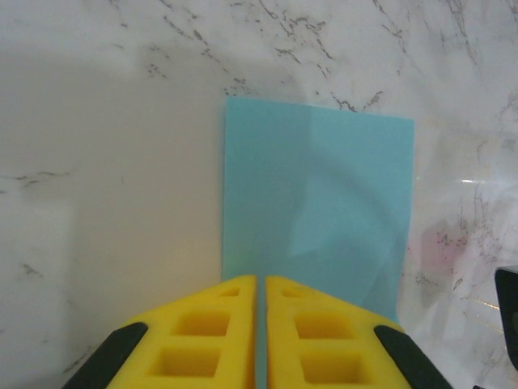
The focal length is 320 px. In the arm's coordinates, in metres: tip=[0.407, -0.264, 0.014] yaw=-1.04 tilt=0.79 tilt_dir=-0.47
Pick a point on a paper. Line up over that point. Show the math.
Paper: at (315, 203)
Spot straight below the gripper: (257, 290)
Gap right in the picture ≈ 0.024 m
Gap up in the picture ≈ 0.025 m
Picture right, in the arm's axes = (cos(yaw), sin(yaw)) = (cos(-1.04), sin(-1.04)) = (0.506, -0.862)
Picture up, in the arm's axes = (-sin(yaw), cos(yaw)) = (0.862, 0.506)
Move = gap right × picture right + gap up × picture up = 0.024 × (0.506, -0.862) + 0.025 × (0.862, 0.506) = (0.034, -0.008) m
Goal = tip + move = (0.407, -0.264) + (0.034, -0.008) = (0.441, -0.272) m
Distance to move = √(0.034² + (-0.008)²) = 0.035 m
Lined up to begin with (within 0.02 m)? 0.035 ≥ 0.02, so no
